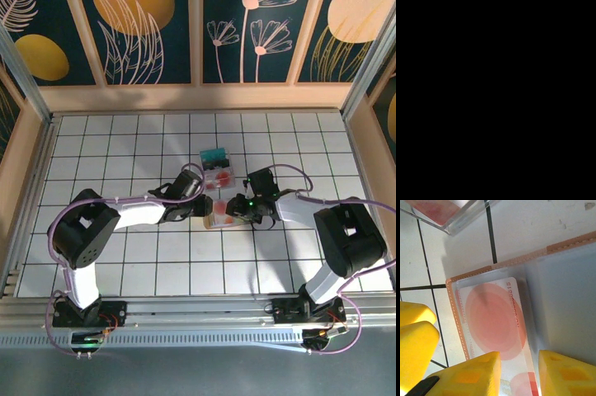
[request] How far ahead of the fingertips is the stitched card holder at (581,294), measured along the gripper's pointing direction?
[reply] about 6 millimetres
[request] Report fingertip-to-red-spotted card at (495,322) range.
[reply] about 28 millimetres
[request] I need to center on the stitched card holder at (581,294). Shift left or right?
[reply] right
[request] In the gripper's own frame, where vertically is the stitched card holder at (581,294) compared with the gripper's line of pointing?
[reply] up 39 millimetres
